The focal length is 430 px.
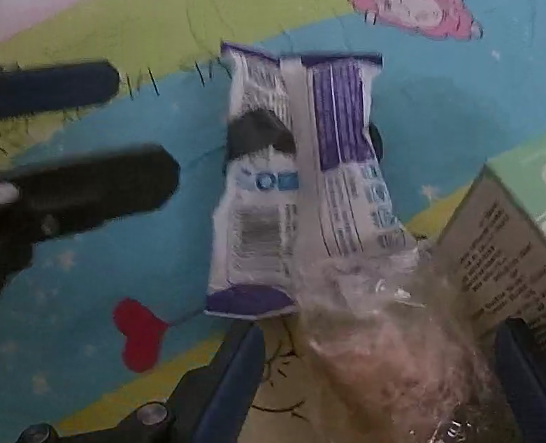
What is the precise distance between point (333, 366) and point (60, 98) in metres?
0.14

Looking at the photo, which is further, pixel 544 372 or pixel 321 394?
pixel 321 394

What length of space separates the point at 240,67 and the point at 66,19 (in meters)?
0.17

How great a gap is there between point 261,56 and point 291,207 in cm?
7.5

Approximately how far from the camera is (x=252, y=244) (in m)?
0.14

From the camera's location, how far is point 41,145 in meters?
0.19

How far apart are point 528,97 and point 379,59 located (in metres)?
0.09

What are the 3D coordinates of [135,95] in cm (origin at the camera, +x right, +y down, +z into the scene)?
(-7.2, -6.1, 20.3)

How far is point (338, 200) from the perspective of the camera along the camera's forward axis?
0.14 meters

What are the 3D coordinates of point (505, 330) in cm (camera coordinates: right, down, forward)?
(5.9, 2.9, 9.8)

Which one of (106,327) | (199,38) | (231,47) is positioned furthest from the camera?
(199,38)

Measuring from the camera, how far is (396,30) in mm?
219

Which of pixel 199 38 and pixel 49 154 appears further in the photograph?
pixel 199 38

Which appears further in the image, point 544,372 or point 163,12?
point 163,12

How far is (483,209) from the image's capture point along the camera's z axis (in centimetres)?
10.2

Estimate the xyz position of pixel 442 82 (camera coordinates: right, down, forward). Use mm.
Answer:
(84, -72, 198)

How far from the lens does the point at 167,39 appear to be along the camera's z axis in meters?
0.22

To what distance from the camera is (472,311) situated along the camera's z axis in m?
0.13

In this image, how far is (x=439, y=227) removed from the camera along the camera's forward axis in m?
0.16

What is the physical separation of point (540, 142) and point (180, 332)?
0.430 ft

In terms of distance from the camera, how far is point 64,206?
0.09 meters

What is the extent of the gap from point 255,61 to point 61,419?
16.1 cm

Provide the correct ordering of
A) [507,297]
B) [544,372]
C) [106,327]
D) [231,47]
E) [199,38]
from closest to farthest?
[544,372], [507,297], [106,327], [231,47], [199,38]
